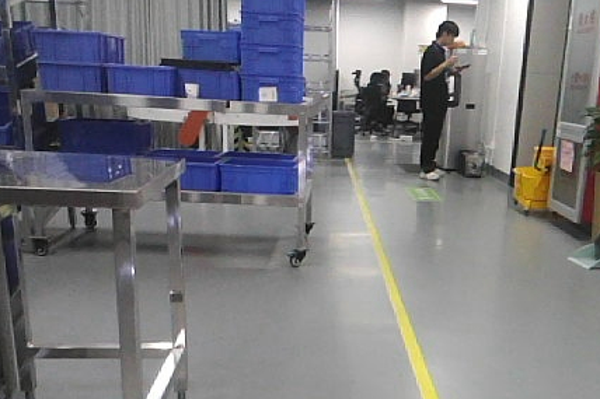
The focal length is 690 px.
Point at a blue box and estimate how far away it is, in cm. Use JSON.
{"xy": [128, 79], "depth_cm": 366.1}
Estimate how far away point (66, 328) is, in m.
2.78
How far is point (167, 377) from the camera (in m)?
1.96
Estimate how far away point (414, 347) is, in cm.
275.3
